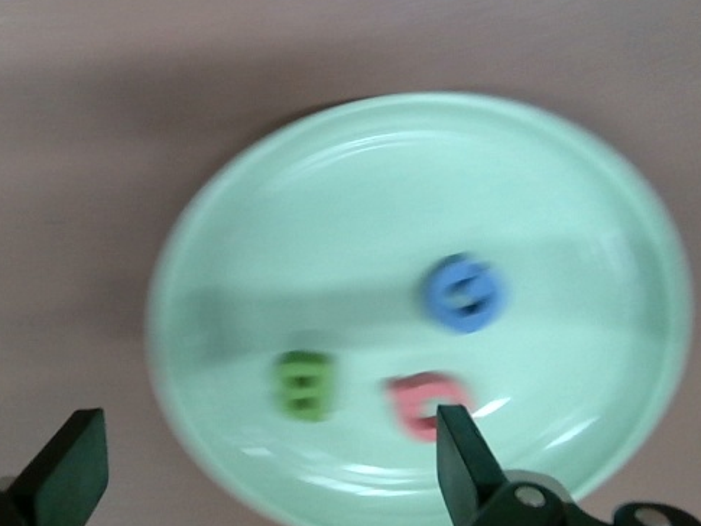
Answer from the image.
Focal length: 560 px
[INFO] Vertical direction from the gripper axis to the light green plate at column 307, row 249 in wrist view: up
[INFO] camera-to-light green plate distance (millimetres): 223
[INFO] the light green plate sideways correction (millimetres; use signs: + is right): 11
